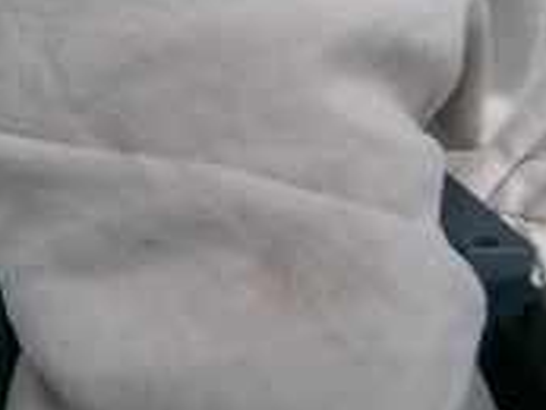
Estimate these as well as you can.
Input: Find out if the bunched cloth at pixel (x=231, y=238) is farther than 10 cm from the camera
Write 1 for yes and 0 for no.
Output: 0
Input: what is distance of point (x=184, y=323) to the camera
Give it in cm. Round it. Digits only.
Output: 7
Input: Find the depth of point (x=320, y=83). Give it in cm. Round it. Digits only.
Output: 7
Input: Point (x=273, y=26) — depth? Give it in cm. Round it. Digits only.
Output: 7
